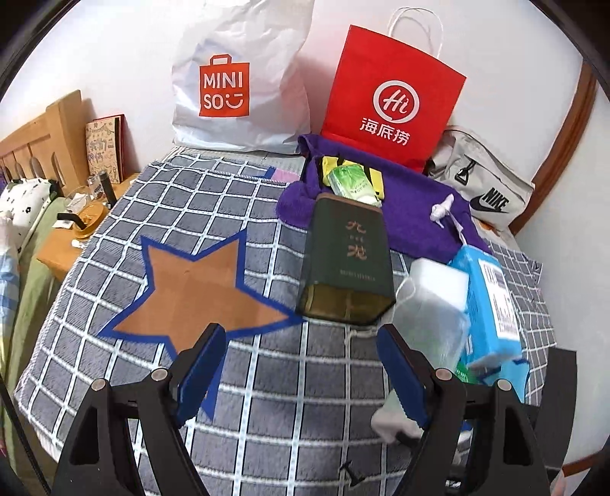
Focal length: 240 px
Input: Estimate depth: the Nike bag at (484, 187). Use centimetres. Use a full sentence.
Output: The Nike bag at (484, 187) sits 38.2 cm from the camera.
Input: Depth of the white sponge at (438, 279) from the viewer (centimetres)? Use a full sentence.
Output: The range from the camera to the white sponge at (438, 279) is 23.6 cm.
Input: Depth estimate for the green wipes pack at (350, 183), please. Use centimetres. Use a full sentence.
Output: From the viewpoint of this photo, the green wipes pack at (350, 183) is 30.9 cm away.
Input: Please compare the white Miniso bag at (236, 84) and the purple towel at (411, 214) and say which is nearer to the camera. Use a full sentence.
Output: Between the white Miniso bag at (236, 84) and the purple towel at (411, 214), the one that comes first in depth is the white Miniso bag.
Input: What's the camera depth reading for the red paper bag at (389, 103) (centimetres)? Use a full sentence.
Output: The red paper bag at (389, 103) is at a depth of 31.8 cm.
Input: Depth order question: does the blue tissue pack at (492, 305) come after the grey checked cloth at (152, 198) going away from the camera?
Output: Nope.
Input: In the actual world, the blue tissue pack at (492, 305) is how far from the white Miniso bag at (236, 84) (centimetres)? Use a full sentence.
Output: The straight-line distance between the blue tissue pack at (492, 305) and the white Miniso bag at (236, 84) is 44.0 cm.
